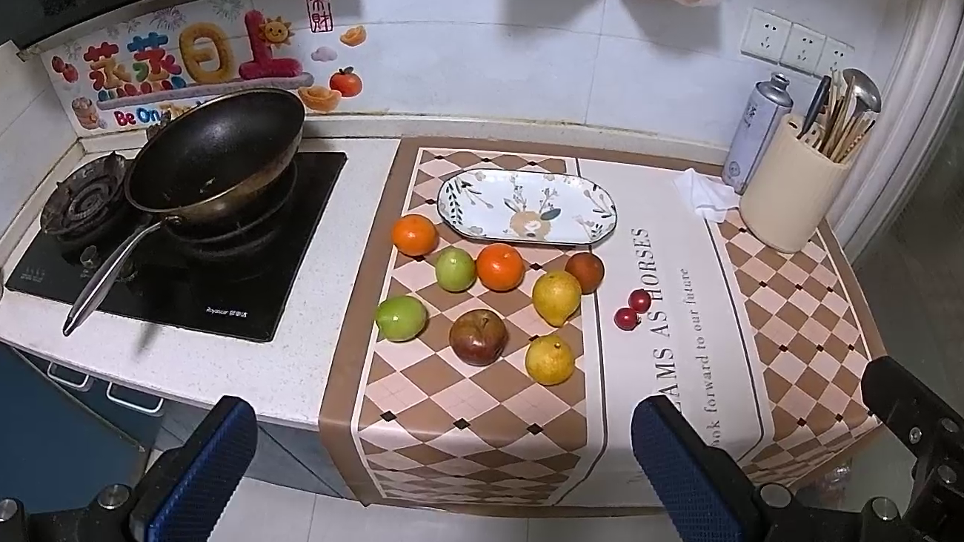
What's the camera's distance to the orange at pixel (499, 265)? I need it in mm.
581 millimetres.
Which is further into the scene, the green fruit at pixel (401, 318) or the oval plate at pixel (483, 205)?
The oval plate.
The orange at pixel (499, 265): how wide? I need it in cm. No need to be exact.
6 centimetres.
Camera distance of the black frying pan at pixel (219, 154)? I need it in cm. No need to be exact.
72 centimetres.
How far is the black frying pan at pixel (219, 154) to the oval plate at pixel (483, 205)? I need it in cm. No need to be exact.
47 centimetres.
